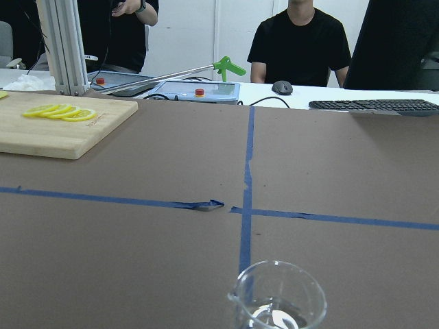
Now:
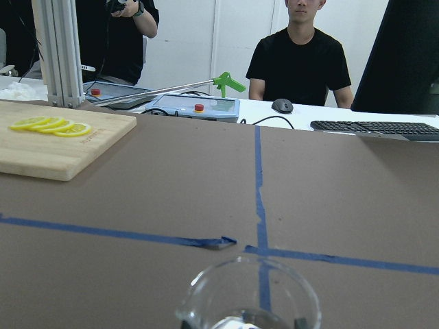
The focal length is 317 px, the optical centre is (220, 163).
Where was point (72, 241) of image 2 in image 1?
[82, 207]
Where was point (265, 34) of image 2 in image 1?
[266, 17]
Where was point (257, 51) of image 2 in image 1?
[258, 34]
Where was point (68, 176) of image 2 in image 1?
[76, 155]
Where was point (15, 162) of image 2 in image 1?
[29, 144]
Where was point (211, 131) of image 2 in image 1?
[208, 113]
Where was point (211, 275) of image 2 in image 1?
[199, 231]
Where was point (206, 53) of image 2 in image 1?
[208, 38]
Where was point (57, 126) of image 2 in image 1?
[65, 112]
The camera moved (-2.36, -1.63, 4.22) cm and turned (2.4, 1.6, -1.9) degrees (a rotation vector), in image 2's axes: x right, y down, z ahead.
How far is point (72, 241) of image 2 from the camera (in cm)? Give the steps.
Match in image 1: (82, 207)
Lens distortion: small
Without the rotation = (82, 207) rotated by (-2.4, -1.6, 1.9) degrees = (69, 216)
Disparity in y = 216 − 241 = -25 px
Pixels from centre = 216 − 163 = 53 px
Depth = (focal length × move down − pixels from centre × move ahead) ÷ disparity = (317 × (-1.63) − 53 × 4.22) ÷ (-25) = (-516.71 − 223.66) ÷ (-25) = -740.37 ÷ (-25) = 29.6 cm
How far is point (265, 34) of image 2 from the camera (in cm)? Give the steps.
Match in image 1: (266, 17)
Lens distortion: small
Without the rotation = (266, 17) rotated by (-2.4, -1.6, 1.9) degrees = (261, 35)
Disparity in x = 261 − 265 = -4 px, too small to triangulate
Depth ≈ 235.2 cm
